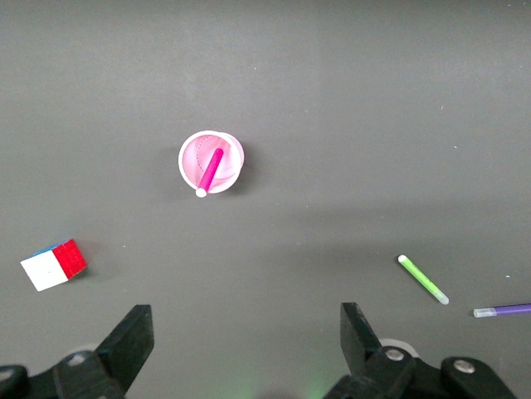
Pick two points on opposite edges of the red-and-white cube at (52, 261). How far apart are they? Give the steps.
Physical size ≈ 6.3 cm
Edges: (45, 249), (63, 281)
Size in pixels = sqrt((63 - 45)^2 + (281 - 249)^2) = 37 px
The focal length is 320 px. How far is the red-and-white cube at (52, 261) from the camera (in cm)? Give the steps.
Depth = focal length * physical size / size in pixels = 320 * 6.3 / 37 = 54.5 cm
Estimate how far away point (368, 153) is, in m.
0.551
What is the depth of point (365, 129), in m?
0.542
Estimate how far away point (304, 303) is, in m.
0.619
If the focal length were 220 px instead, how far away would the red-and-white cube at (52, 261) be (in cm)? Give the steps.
Depth = focal length * physical size / size in pixels = 220 * 6.3 / 37 = 37.5 cm
